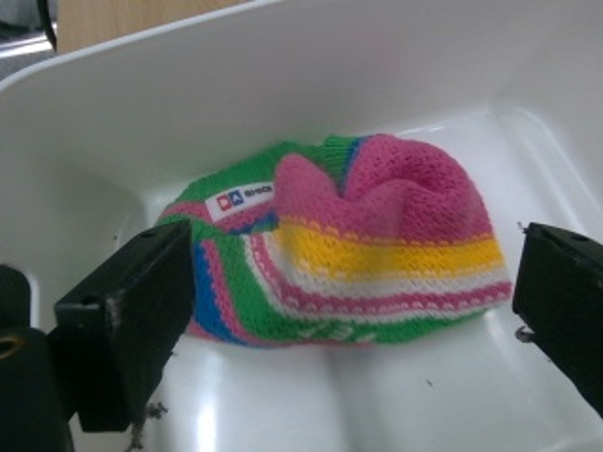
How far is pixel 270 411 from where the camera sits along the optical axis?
18.7cm

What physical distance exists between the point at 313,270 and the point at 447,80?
0.470ft

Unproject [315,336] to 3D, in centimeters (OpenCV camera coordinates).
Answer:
(0.6, 4.4, 16.3)

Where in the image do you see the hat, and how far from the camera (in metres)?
(358, 249), 0.154 metres

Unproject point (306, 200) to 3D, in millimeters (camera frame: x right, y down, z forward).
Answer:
(2, -10, 160)

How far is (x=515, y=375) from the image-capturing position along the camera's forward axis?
0.602 ft

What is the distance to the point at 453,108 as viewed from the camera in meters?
0.239

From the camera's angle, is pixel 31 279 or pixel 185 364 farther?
pixel 185 364

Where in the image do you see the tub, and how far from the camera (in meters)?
(102, 104), 0.178 meters

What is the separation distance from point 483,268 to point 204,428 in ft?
0.478

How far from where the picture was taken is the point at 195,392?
0.634 ft

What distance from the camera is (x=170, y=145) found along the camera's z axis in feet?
0.689

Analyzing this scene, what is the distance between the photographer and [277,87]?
19.8 cm

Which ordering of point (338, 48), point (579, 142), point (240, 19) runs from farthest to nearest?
point (579, 142) → point (338, 48) → point (240, 19)

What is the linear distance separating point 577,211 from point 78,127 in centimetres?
24.9

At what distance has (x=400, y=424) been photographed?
0.591 ft

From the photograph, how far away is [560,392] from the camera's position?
179mm

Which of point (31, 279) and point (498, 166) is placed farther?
point (498, 166)

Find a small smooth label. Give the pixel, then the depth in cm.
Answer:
[240, 200], 21.9 cm

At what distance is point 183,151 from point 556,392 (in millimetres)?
213
